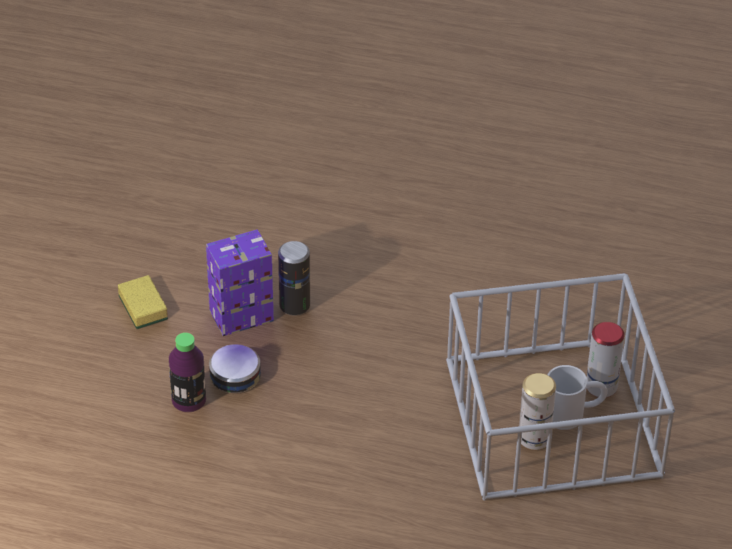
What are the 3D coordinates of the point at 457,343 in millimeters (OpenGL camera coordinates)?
(149, -113, -3752)

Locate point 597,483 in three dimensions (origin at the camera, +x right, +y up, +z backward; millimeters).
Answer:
(369, -333, -3667)

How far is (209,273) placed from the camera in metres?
3.859

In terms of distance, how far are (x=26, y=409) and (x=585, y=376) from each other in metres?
0.916

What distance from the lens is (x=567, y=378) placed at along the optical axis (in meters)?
3.762

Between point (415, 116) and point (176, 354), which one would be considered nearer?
point (176, 354)

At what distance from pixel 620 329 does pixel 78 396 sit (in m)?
0.898

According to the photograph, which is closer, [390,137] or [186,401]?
[186,401]

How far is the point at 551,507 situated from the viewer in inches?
143.46

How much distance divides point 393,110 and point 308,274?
551 millimetres

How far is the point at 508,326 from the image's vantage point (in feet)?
12.527

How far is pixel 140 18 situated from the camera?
4.496 m

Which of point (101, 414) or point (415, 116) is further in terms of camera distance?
point (415, 116)

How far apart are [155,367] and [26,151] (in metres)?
0.600

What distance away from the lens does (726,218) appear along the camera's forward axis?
161.99 inches

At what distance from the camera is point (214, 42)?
4447 mm

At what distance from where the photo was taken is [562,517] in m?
3.629

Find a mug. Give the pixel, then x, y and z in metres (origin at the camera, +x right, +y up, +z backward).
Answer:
(572, 393), at (0.333, -0.192, -3.701)
